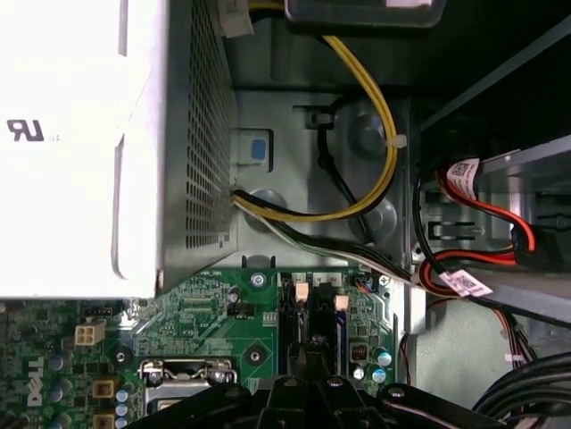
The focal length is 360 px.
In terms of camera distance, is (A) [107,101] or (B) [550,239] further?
(B) [550,239]

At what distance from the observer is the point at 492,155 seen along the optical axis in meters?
0.146

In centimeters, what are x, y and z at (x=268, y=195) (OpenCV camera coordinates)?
(-0.9, -1.5, 21.8)

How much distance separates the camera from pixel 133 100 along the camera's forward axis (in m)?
0.063

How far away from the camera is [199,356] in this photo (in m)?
0.201

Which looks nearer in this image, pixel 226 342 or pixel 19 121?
pixel 19 121

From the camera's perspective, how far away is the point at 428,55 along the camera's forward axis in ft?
0.549

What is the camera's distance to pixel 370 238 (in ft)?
0.709

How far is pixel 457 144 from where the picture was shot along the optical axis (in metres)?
0.156

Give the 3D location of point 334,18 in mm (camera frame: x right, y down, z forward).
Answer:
(10, -39, 69)

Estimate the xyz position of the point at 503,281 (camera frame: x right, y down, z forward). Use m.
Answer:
(0.083, 0.024, 0.132)

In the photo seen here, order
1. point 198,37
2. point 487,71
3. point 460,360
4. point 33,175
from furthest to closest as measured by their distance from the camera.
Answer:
point 460,360, point 487,71, point 198,37, point 33,175

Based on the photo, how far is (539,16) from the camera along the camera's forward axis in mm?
132

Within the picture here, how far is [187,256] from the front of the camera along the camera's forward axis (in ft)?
0.272

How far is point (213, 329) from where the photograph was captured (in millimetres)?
202

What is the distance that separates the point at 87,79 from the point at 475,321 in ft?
0.806

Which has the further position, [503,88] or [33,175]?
[503,88]

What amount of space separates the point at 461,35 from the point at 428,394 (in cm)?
14.1

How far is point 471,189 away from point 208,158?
111 millimetres

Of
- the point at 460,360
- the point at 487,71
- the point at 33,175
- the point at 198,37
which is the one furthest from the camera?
the point at 460,360

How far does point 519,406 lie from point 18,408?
25.6 cm

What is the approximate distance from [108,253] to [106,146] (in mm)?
19

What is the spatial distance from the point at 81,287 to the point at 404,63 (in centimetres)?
17.5
